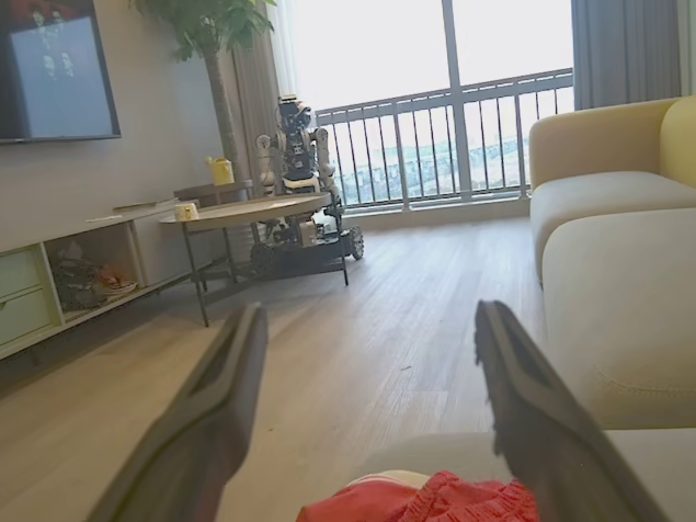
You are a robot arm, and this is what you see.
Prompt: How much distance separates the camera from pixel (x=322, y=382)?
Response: Looks like 159.2cm.

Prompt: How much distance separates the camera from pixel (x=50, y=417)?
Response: Looks like 167.9cm.

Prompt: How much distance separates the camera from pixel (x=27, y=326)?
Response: Looks like 198.5cm.

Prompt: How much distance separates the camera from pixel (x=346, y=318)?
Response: Looks like 210.2cm.

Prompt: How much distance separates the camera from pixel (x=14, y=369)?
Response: Looks like 217.5cm.

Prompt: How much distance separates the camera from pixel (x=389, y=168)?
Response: Looks like 385.5cm.

